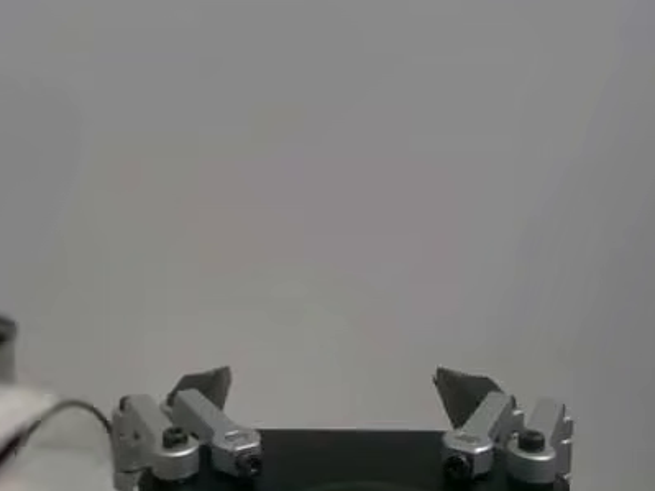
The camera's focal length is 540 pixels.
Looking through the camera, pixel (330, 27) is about 0.52 m away.
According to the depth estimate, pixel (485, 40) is 0.49 m from the camera.
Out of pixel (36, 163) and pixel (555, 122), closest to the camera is pixel (555, 122).
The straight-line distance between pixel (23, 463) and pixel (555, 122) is 0.70 m.
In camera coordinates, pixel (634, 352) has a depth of 0.49 m.
